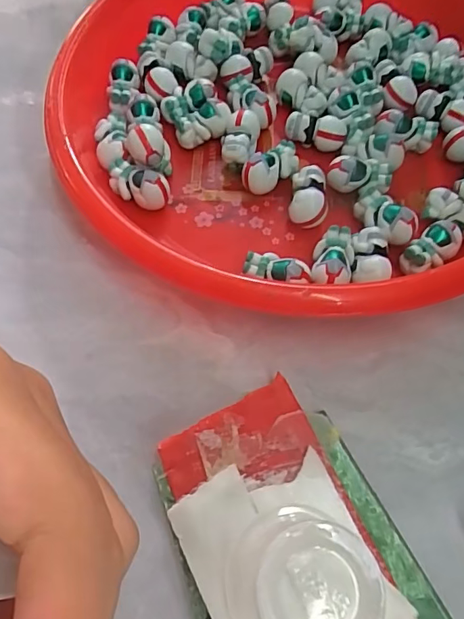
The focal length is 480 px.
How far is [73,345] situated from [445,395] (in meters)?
0.128

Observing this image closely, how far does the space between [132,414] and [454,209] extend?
13.7cm

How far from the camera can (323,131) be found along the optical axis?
191 mm

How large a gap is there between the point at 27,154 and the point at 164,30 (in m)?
0.084

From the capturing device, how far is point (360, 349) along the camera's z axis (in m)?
0.167

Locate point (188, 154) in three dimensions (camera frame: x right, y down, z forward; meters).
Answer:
(-0.018, -0.065, 0.200)

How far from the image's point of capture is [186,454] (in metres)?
0.144

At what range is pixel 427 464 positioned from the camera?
0.495 feet

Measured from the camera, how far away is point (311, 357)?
0.166m

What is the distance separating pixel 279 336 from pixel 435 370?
55mm

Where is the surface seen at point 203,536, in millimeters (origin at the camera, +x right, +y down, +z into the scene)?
(-8, 64, 133)

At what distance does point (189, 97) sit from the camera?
0.198 metres

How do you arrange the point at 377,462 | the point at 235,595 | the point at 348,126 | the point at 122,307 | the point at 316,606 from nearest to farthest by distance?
the point at 316,606, the point at 235,595, the point at 377,462, the point at 122,307, the point at 348,126

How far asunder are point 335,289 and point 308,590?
0.263 feet

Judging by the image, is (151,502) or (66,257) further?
(66,257)

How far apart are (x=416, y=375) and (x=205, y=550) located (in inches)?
3.52

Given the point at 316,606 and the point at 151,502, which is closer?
the point at 316,606

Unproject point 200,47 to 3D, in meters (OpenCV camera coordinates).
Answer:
(-0.013, -0.112, 0.204)

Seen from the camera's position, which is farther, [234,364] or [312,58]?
[312,58]

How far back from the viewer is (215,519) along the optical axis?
0.442 ft

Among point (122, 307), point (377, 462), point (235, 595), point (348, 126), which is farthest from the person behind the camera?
point (348, 126)

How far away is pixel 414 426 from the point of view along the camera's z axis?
0.512ft

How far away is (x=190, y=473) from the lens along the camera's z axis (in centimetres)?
14.3
